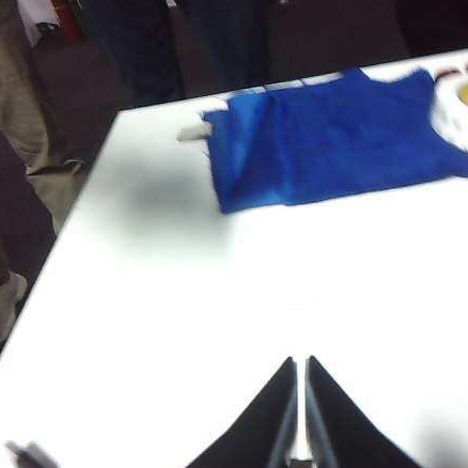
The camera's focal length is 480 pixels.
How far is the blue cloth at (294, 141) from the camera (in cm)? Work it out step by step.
Actual span ~ 20.4 cm
Edges: (209, 155), (428, 120)
Span in the image = sqrt((428 - 209)**2 + (155 - 120)**2) = 222 px
Distance = focal length * actual span / span in the image = 480 * 20.4 / 222 = 44.1 cm
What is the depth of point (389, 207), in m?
0.368
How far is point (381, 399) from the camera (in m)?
0.254
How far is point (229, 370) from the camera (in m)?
0.281
